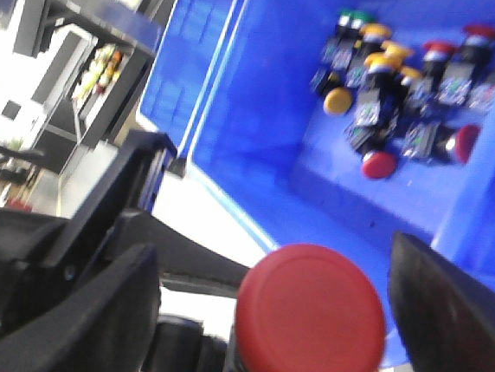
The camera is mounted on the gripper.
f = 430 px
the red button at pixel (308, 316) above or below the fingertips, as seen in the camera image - below
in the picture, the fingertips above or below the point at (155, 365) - above
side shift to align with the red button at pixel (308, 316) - 8 millimetres right
